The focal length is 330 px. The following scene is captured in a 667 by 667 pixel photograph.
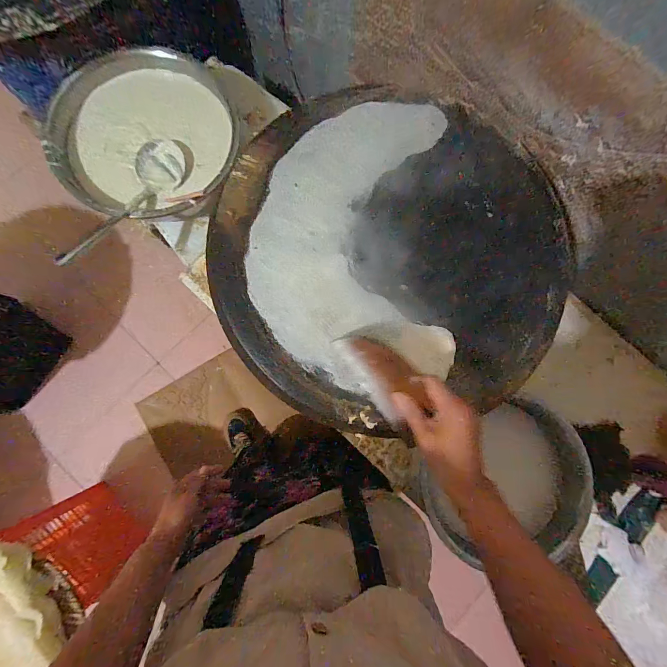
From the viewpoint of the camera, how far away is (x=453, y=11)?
550 millimetres

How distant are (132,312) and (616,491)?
158.8cm

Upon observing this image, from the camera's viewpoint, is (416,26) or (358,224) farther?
(416,26)

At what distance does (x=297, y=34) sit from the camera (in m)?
0.878

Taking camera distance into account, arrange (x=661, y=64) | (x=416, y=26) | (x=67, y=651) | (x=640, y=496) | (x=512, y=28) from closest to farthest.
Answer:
(x=67, y=651), (x=661, y=64), (x=512, y=28), (x=416, y=26), (x=640, y=496)

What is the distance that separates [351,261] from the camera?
0.483 metres

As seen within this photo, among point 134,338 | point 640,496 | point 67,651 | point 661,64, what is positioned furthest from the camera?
point 134,338

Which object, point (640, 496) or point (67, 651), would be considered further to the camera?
point (640, 496)

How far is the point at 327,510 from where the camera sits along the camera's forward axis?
1.604ft

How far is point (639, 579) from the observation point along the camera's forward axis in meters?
0.700

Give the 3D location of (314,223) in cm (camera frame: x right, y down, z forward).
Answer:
(-2.8, -16.4, 48.7)

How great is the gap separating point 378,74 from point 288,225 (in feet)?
1.541

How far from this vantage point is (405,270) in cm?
49.3

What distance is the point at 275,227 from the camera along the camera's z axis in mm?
488

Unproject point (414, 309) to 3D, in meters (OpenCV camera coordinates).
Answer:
(0.120, -0.035, 0.484)

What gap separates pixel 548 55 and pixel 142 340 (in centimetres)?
144.0

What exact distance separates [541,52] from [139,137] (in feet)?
2.514

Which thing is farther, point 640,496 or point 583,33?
point 640,496

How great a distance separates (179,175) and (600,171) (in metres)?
0.810

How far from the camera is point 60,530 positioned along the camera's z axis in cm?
73.3

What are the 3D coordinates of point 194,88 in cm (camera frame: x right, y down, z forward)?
(-30.4, -53.4, 71.4)

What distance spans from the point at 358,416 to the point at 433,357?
13.4 cm

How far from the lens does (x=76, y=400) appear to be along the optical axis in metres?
1.194
